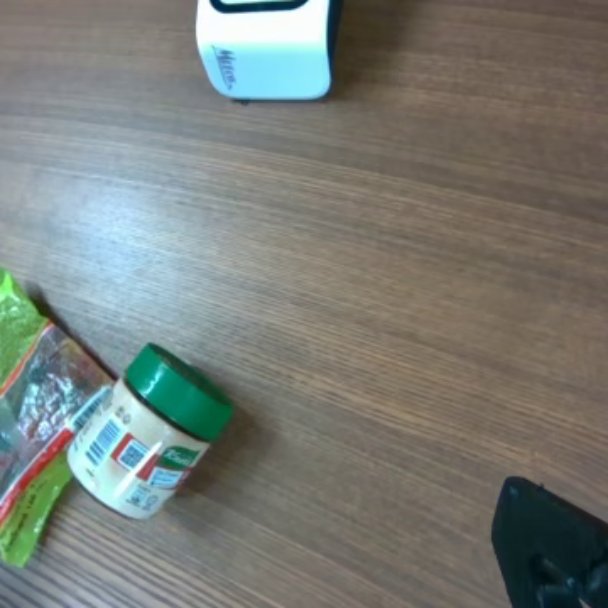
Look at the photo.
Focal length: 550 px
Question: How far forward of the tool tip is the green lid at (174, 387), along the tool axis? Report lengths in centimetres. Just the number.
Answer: 17.9

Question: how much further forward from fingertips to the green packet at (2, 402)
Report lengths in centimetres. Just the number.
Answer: 24.4

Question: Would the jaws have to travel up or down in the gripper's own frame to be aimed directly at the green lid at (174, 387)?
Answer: down

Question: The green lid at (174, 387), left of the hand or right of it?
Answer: left

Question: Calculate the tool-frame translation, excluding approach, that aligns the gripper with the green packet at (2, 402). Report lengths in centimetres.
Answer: 16.1 left, then 15.1 down

